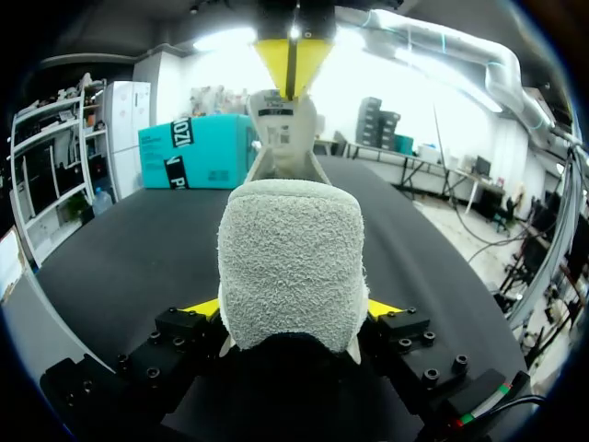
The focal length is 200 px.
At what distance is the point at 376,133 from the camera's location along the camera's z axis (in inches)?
93.50

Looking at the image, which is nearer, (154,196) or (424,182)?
(154,196)

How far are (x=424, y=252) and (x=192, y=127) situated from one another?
0.466m

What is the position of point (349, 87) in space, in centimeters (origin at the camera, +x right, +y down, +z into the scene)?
(85.8, -214.8, 239.6)

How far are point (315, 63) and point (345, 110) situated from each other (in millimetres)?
3133

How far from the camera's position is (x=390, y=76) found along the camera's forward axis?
2.182 metres

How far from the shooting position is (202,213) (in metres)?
0.290

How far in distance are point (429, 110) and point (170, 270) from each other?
3.846 m

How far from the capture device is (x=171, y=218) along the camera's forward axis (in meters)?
0.267

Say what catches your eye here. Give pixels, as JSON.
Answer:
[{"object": "tongue", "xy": [277, 120]}]

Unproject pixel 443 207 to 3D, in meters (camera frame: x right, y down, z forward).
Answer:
(2.665, -0.320, 2.728)

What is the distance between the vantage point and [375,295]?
0.541 feet

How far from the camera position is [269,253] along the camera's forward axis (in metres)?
0.061

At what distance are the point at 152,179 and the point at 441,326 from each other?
58.9 centimetres

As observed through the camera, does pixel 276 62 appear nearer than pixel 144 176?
Yes

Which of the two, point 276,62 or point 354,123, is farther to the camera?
point 354,123

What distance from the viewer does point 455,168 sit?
2488mm

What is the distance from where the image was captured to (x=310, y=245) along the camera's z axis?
61 mm
